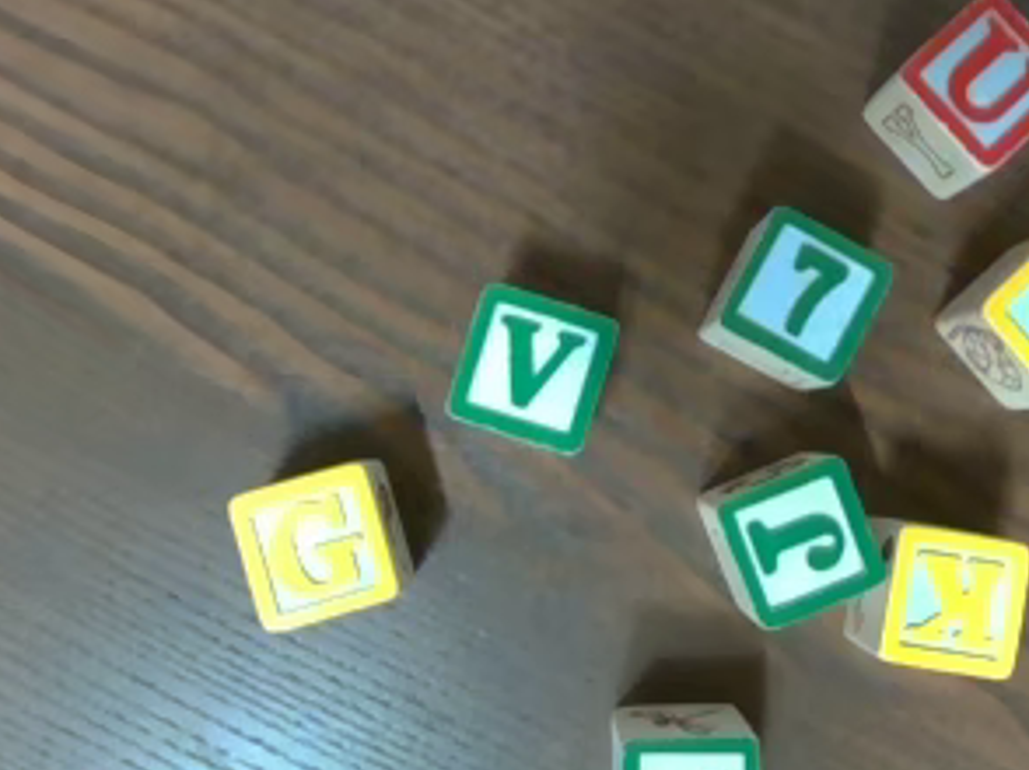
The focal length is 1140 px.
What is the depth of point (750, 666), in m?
0.276
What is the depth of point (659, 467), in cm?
27.4
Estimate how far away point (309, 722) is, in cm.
27.1
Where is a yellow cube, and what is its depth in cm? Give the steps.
Position in the image: (316, 519)
Endpoints: (247, 567), (398, 524)
Apparent size = √((398 − 247)² + (567 − 524)²) = 157 px
True size ≈ 3.3 cm
Depth = focal length × true size ÷ apparent size = 1140 × 3.3 ÷ 157 = 24.0 cm
